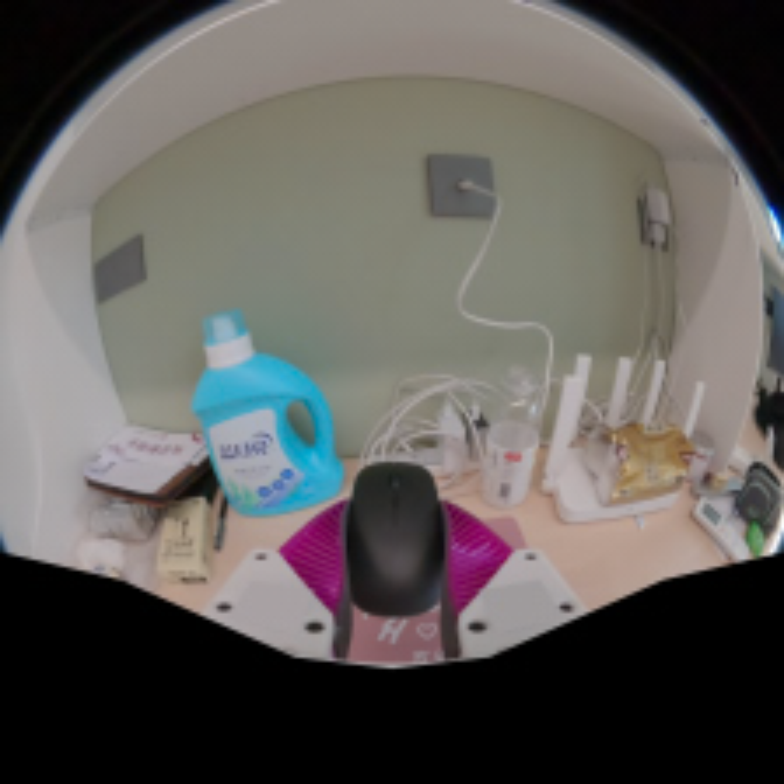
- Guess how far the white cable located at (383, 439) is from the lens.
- About 39.0 cm.
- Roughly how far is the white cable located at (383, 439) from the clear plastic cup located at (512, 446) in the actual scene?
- About 16.2 cm.
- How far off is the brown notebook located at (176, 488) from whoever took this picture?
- 32.3 cm.
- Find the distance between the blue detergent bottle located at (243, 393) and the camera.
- 31.2 cm from the camera.
